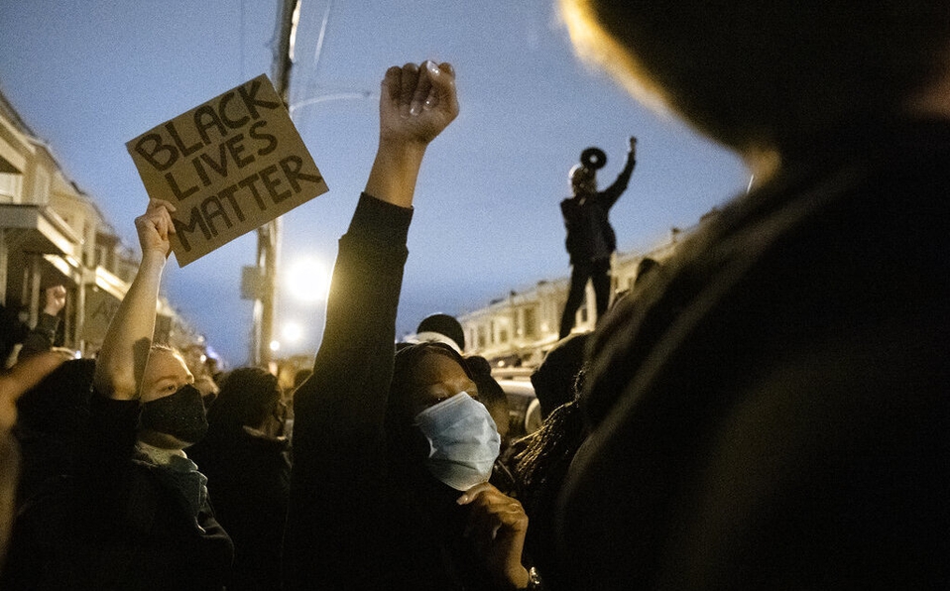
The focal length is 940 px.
For this photo, is pixel (865,365) or the cardboard sign seen at (227,168) closer to the camera? Tell me briefly. Answer: Pixel (865,365), by the look of it.
Let me know the depth of the black face mask seen at (177,414). Answer in a sentence. Answer: The black face mask seen at (177,414) sits about 1.97 m away.
How far off is the blue face mask seen at (459,441) from whoever took this picture? Answer in a sentence. Answer: It's roughly 1.58 m from the lens.
How far is pixel (345,475) from me, looking through this camera? Tell me briefly. Answer: 1.25 m from the camera.
Please report the distance between the lens and pixel (838,24). Tell me briefly. Answer: Depth: 0.97 m.
Tell me how far into the scene pixel (657,318) sits, measured from the camera. Tell me briefly. Answer: Looks like 0.99 m.
What distance is there between pixel (657,318) and the cardboard sign seen at (227,168)? Answer in a sentence. Answer: It's about 1.09 m.
